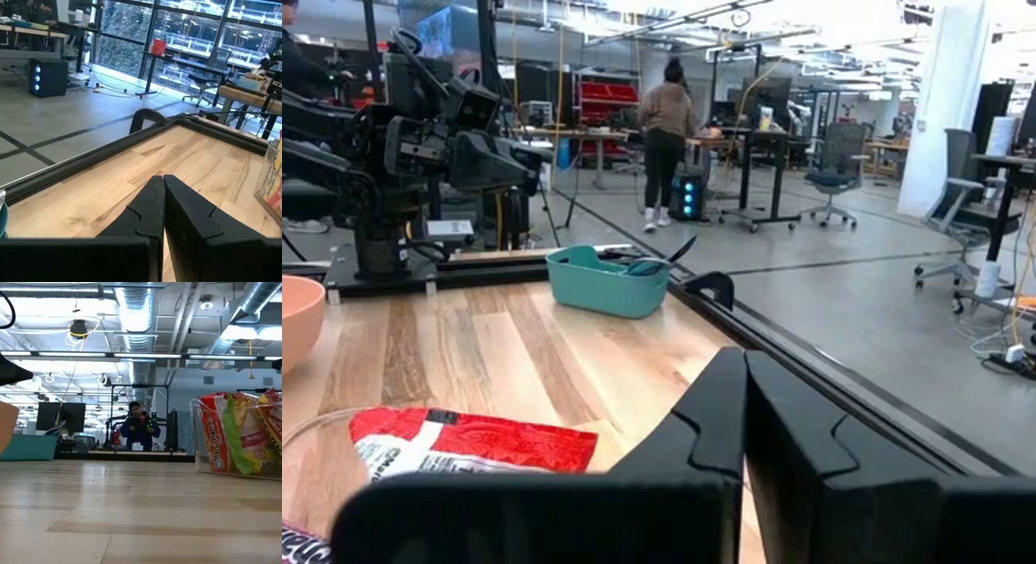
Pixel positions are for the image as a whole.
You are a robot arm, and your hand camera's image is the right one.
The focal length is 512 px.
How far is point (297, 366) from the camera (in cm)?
47.4
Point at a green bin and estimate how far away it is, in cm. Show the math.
Location: (593, 285)
Edges: (548, 270), (665, 292)
Span in pixels = √((665 − 548)² + (292 − 270)²) = 119 px
Real span ≈ 15.4 cm
Distance from the camera = focal length × real span ÷ span in pixels = 512 × 15.4 ÷ 119 = 66.3 cm
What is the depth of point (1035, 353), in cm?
274.9
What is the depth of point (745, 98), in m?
5.160
